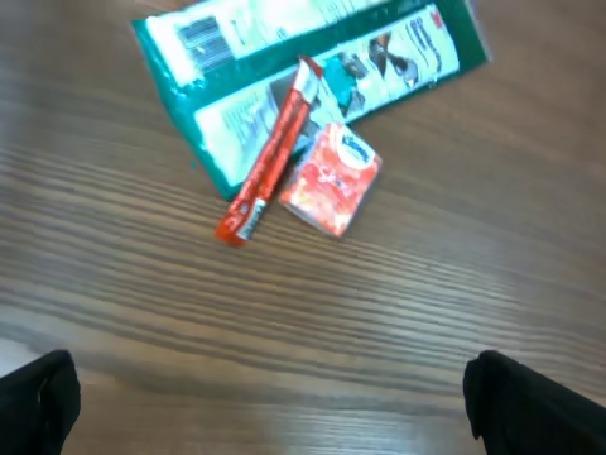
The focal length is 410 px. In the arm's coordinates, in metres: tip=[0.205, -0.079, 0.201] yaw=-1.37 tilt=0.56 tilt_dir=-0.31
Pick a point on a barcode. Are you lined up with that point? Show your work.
Barcode: at (207, 48)
Where the gripper would land: (189, 279)
Offset right in the image ≈ 0.008 m
Offset up in the image ≈ 0.169 m
Image right, in the arm's axes = (cos(yaw), sin(yaw)) = (cos(-1.37), sin(-1.37)) = (0.199, -0.980)
Image up, in the arm's axes = (-sin(yaw), cos(yaw)) = (0.980, 0.199)
Move = offset right × image right + offset up × image up = 0.008 × (0.199, -0.980) + 0.169 × (0.980, 0.199) = (0.167, 0.026) m
New position = tip + move = (0.205, -0.079) + (0.167, 0.026) = (0.372, -0.053) m
Distance to move = √(0.167² + 0.026²) = 0.169 m
Lined up (within 0.02 m)? 0.169 ≥ 0.02, so no
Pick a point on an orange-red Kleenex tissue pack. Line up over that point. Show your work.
Orange-red Kleenex tissue pack: at (336, 169)
Where the gripper would land: (189, 279)
Offset right in the image ≈ 0.104 m
Offset up in the image ≈ 0.084 m
Image right, in the arm's axes = (cos(yaw), sin(yaw)) = (cos(-1.37), sin(-1.37)) = (0.199, -0.980)
Image up, in the arm's axes = (-sin(yaw), cos(yaw)) = (0.980, 0.199)
Move = offset right × image right + offset up × image up = 0.104 × (0.199, -0.980) + 0.084 × (0.980, 0.199) = (0.103, -0.085) m
New position = tip + move = (0.205, -0.079) + (0.103, -0.085) = (0.308, -0.164) m
Distance to move = √(0.103² + (-0.085)²) = 0.134 m
Already lined up (within 0.02 m)? 0.134 ≥ 0.02, so no
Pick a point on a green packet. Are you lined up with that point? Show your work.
Green packet: at (390, 46)
Where the gripper would land: (189, 279)
Offset right in the image ≈ 0.161 m
Offset up in the image ≈ 0.196 m
Image right, in the arm's axes = (cos(yaw), sin(yaw)) = (cos(-1.37), sin(-1.37)) = (0.199, -0.980)
Image up, in the arm's axes = (-sin(yaw), cos(yaw)) = (0.980, 0.199)
Move = offset right × image right + offset up × image up = 0.161 × (0.199, -0.980) + 0.196 × (0.980, 0.199) = (0.224, -0.119) m
New position = tip + move = (0.205, -0.079) + (0.224, -0.119) = (0.429, -0.198) m
Distance to move = √(0.224² + (-0.119)²) = 0.254 m
Lined up (within 0.02 m)? 0.254 ≥ 0.02, so no
